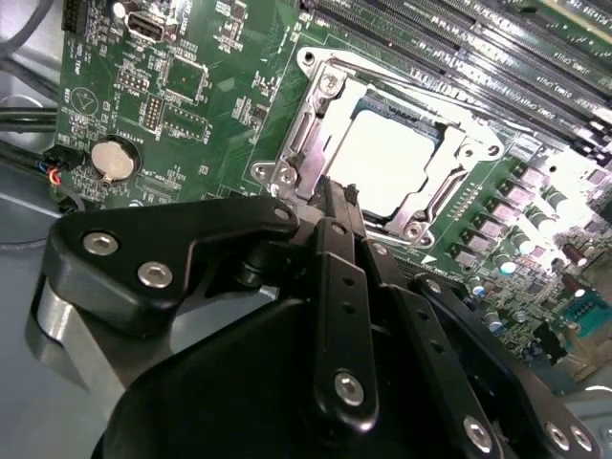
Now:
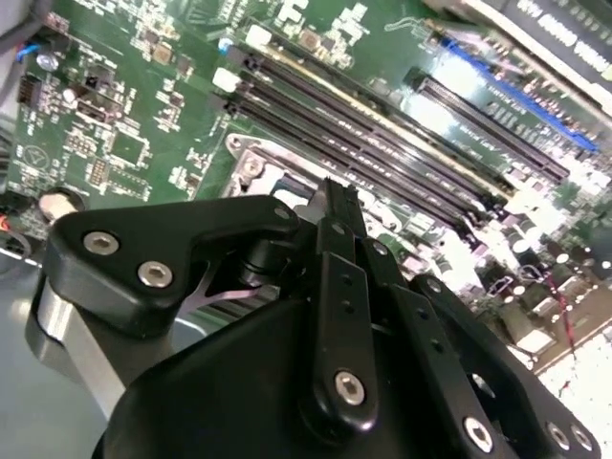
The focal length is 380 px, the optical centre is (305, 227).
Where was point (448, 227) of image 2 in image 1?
[565, 144]
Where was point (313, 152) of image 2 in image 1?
[400, 60]
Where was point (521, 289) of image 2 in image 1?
out of view
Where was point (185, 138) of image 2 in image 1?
[250, 59]
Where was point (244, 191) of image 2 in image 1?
[319, 118]
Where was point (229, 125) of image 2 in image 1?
[300, 37]
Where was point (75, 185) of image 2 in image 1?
[127, 131]
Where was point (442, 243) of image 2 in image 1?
[553, 168]
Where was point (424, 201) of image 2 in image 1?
[534, 112]
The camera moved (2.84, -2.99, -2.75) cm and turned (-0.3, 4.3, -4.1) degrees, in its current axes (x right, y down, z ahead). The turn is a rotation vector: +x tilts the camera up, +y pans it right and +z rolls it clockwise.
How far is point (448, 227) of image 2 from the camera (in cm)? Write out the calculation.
In image 1: (565, 144)
Lens distortion: small
Without the rotation = (565, 144) rotated by (0.3, -4.3, 4.1) degrees = (530, 163)
Parallax in x = 530 - 448 = 82 px
Pixels from centre = 530 - 305 = 225 px
Depth = (focal length * move right - pixels from centre * move ahead) / parallax = (380 * 2.84 - 225 * (-2.75)) / 82 = (1079.2 - (-618.75)) / 82 = 1697.95 / 82 = 20.7 cm
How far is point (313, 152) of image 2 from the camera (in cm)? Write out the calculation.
In image 1: (400, 60)
Lens distortion: small
Without the rotation = (400, 60) rotated by (0.3, -4.3, 4.1) degrees = (382, 67)
Parallax in y = 67 - 152 = -85 px
Pixels from centre = 67 - 227 = -160 px
Depth = (focal length * move down - pixels from centre * move ahead) / parallax = (380 * (-2.99) - (-160) * (-2.75)) / (-85) = (-1136.2 - 440) / (-85) = -1576.2 / (-85) = 18.5 cm
